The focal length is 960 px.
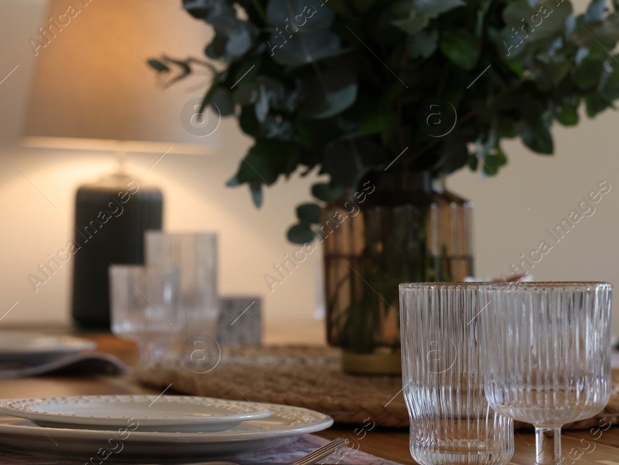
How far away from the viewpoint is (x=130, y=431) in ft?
1.88

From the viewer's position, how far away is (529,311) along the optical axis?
0.55 m

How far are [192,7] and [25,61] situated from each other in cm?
136

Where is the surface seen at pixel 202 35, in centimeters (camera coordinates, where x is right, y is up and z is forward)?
(-23, 42, 207)

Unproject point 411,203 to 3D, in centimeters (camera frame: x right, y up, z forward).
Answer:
(10, 3, 97)

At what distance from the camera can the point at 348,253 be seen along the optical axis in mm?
988

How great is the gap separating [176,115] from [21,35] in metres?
0.50

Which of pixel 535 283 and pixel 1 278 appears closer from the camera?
pixel 535 283

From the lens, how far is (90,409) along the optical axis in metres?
0.71

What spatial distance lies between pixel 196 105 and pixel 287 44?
1.18 m

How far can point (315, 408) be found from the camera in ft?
2.60

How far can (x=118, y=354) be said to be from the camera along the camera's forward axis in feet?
4.67

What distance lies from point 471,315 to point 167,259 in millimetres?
836

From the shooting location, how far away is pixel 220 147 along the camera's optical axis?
7.74 ft

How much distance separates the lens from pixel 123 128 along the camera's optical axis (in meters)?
1.97

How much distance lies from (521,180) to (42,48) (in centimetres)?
145

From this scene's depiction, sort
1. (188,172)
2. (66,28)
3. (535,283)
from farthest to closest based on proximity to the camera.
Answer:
(188,172) → (66,28) → (535,283)

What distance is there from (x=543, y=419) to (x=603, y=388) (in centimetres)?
4

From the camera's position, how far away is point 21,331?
1742mm

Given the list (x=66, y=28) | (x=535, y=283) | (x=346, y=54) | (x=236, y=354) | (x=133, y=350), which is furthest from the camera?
(x=66, y=28)

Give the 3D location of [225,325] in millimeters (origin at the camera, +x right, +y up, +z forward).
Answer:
(-140, -155, 1593)

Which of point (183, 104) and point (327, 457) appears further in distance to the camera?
point (183, 104)
